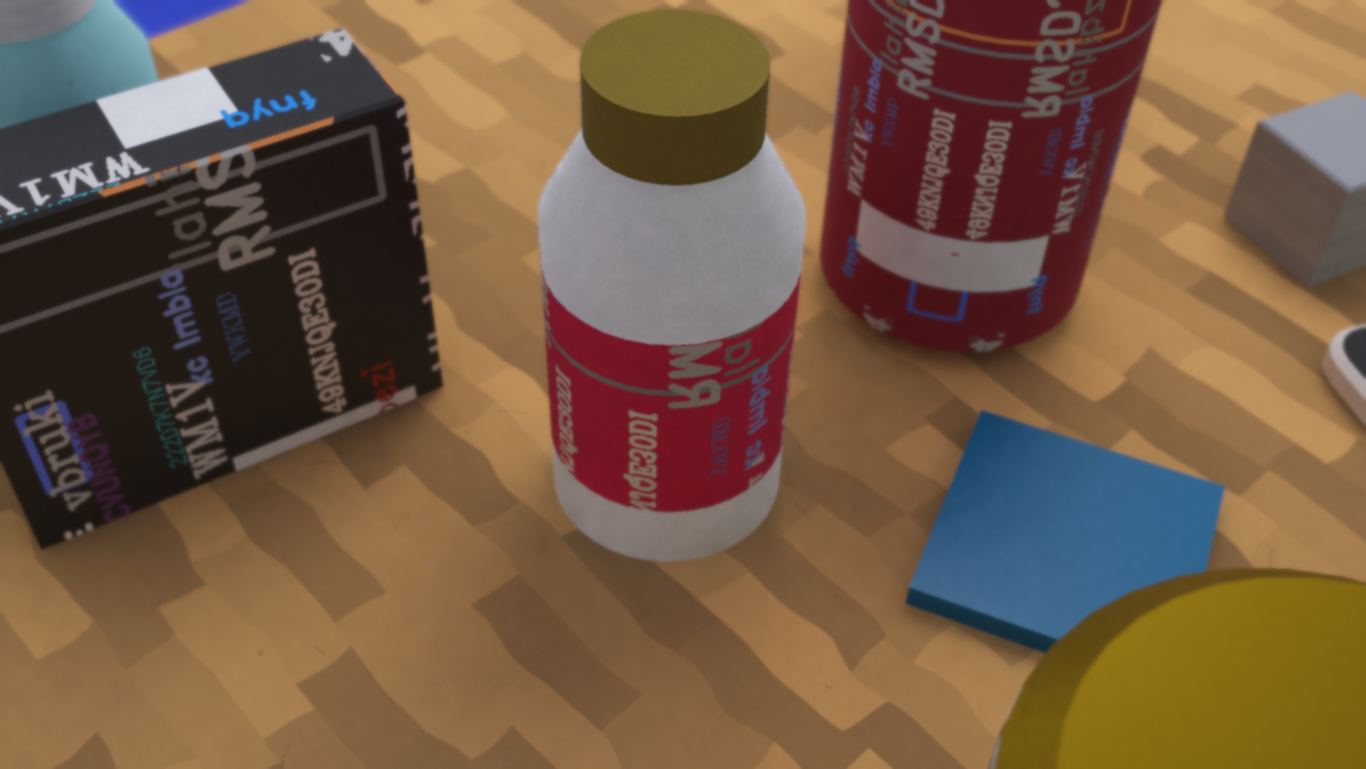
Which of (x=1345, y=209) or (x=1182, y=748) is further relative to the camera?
(x=1345, y=209)

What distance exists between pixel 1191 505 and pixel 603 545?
116mm

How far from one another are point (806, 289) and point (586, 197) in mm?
113

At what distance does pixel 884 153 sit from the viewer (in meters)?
0.295

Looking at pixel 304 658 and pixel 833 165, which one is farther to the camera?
pixel 833 165

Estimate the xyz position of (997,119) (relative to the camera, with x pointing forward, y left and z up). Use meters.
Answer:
(0.278, -0.059, 0.050)

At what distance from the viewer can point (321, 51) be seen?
0.899 feet

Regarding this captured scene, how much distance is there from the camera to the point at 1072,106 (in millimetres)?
278

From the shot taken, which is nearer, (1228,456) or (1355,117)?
(1228,456)

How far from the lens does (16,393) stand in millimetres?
259

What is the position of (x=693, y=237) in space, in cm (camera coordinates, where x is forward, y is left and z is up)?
(23.5, -0.2, 2.3)

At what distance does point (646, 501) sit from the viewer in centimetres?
27.4

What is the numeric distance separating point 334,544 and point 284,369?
1.39 inches

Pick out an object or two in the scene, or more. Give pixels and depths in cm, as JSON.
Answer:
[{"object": "bottle", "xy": [670, 290], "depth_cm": 23.8}, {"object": "tile", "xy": [1056, 532], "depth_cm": 28.7}]

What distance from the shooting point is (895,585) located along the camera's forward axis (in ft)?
0.932

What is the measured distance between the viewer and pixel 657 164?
22.9cm

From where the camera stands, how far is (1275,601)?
0.117 metres

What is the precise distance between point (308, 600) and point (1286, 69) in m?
0.301
